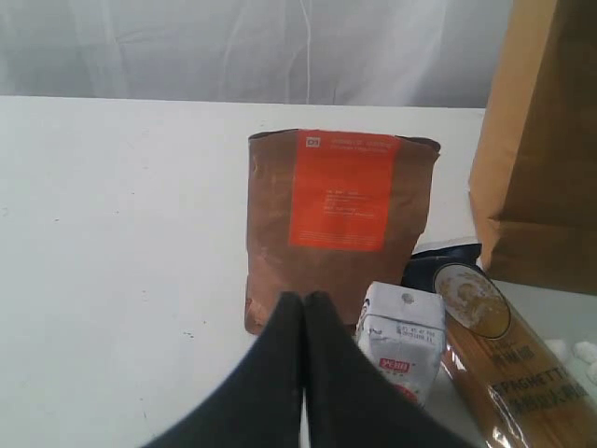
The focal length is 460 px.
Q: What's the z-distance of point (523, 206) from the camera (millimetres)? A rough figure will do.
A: 392
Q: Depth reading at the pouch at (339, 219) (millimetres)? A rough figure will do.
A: 310
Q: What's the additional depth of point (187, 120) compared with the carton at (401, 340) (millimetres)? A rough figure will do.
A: 426
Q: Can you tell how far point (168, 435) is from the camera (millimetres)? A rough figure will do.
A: 61
